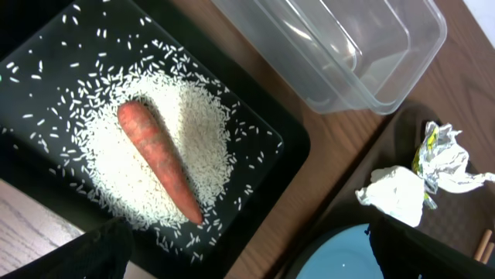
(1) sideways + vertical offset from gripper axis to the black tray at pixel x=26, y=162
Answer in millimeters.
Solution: left by 186 / down by 36
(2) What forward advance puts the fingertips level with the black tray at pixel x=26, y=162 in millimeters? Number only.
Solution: 108
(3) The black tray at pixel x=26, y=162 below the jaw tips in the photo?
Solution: no
